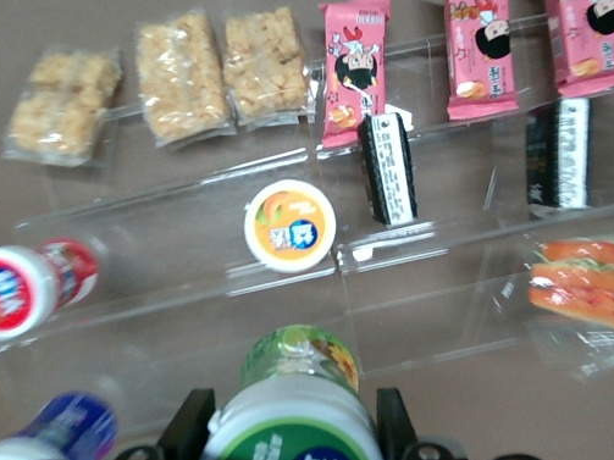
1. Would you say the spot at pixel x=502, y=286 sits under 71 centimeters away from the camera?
Yes
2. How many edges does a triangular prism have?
Nine edges
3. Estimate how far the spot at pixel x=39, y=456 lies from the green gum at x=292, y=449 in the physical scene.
Approx. 18.3 centimeters
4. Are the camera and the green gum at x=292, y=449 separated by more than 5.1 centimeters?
Yes
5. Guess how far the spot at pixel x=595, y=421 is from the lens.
Approx. 46.8 centimeters
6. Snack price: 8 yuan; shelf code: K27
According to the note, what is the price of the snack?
The snack costs 8 yuan.
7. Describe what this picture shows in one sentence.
A gripper's camera looks down on packaged snacks and small tubs with colourful lids, set out on and around clear plastic trays on a brownish-grey surface.
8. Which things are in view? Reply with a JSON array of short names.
["clear plastic trays", "wrapped crispy snack blocks", "pink snack packets", "black packages with white labels", "tub with orange lid", "tub with red lid", "tub with green lid", "blue container", "wrapped sandwich", "black gripper parts"]
